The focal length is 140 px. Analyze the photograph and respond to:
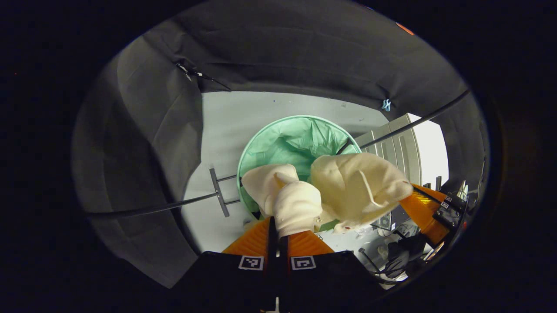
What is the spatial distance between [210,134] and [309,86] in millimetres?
838

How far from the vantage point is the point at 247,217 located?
79.1 cm

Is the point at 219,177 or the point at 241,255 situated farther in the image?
the point at 219,177

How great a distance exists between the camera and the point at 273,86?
93.5 centimetres

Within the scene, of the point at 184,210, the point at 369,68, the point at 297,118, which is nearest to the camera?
the point at 297,118

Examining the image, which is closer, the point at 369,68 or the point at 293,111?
the point at 369,68

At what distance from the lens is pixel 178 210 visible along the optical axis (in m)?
0.70

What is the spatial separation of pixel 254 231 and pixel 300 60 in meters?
0.89

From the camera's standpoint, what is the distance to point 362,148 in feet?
2.36

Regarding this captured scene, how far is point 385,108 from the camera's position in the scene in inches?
40.37

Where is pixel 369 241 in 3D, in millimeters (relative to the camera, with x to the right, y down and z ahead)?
(791, 809, 785)

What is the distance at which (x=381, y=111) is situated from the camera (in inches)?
45.48

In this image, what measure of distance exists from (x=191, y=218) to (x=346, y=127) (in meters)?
1.45

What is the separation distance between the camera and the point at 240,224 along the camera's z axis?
774mm

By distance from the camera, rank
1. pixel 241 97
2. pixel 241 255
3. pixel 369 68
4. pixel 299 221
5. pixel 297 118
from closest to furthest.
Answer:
1. pixel 241 255
2. pixel 299 221
3. pixel 297 118
4. pixel 369 68
5. pixel 241 97

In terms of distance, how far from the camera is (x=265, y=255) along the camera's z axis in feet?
0.24

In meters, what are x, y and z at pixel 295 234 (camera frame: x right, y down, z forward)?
(0.016, 0.079, 0.107)

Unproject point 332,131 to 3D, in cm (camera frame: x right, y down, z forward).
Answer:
(18.6, -10.2, 43.6)

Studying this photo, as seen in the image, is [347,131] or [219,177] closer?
[219,177]

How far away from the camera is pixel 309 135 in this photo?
0.51 m

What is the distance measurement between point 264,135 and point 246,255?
1.248 feet

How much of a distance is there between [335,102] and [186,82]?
1213 millimetres

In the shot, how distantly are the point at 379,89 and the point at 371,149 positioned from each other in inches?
25.77
